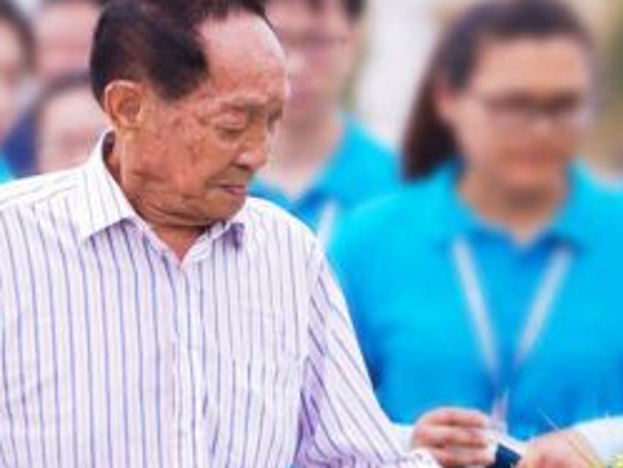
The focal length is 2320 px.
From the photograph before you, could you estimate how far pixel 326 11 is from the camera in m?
4.23

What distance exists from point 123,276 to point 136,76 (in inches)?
9.1

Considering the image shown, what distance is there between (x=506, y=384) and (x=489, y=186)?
1.18 ft

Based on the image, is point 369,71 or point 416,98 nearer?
point 416,98

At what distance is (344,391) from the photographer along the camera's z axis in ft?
9.38

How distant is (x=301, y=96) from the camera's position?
432cm

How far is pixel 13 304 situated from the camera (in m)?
2.62

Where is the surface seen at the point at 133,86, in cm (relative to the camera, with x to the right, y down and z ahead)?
(-20, -17, 262)

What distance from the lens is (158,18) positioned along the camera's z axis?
2.61 meters

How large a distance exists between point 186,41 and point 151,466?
0.48 meters

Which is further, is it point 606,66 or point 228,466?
point 606,66

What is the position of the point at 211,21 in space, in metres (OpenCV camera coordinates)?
(-0.11, -0.24, 2.59)

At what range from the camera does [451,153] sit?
3.90m

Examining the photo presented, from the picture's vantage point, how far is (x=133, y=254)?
268 cm

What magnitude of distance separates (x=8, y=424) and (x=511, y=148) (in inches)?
48.9

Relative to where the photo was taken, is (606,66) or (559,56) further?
(606,66)

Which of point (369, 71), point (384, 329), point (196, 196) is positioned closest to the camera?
point (196, 196)

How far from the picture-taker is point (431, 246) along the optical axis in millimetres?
3583

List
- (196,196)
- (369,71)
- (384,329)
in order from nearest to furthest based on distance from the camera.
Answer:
(196,196)
(384,329)
(369,71)

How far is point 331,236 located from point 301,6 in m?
0.43

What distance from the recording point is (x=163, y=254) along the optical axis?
105 inches

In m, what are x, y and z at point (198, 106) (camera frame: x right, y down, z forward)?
(-0.12, -0.14, 2.58)

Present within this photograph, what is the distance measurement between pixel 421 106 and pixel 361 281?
46 cm
